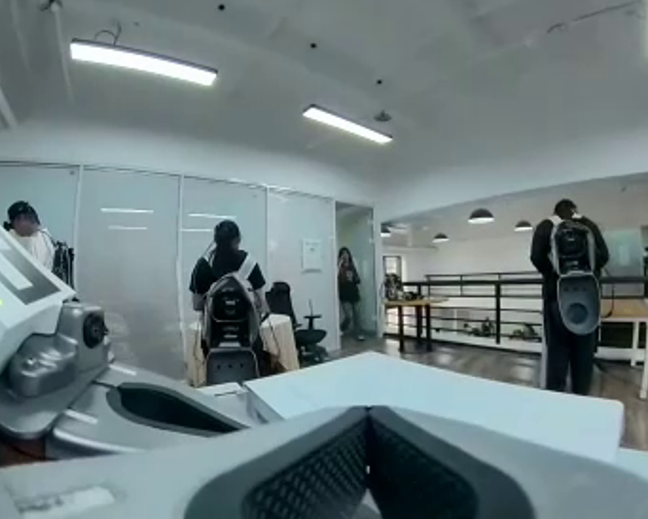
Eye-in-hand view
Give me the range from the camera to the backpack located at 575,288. 154.2 cm.
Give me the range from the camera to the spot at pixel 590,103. 220.6 cm.
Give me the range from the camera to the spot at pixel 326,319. 414.2 cm.
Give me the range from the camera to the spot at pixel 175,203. 319.3 cm.
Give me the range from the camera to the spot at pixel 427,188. 412.2 cm.
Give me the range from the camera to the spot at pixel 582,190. 266.0 cm.
